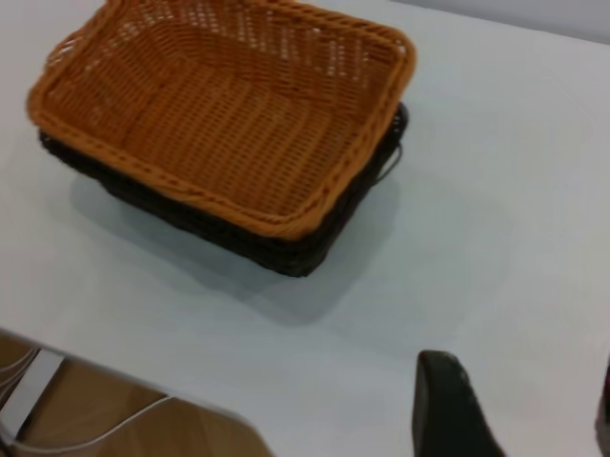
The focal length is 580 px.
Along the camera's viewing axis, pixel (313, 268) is 494 millimeters out.
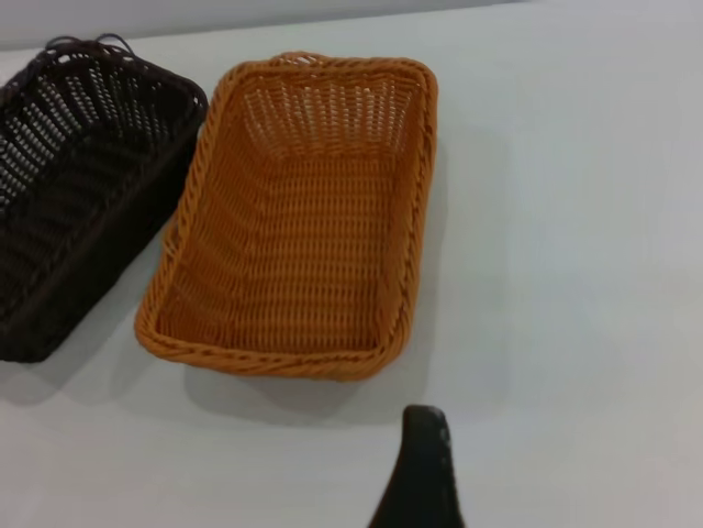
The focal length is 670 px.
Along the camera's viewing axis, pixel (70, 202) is 658 millimeters out.
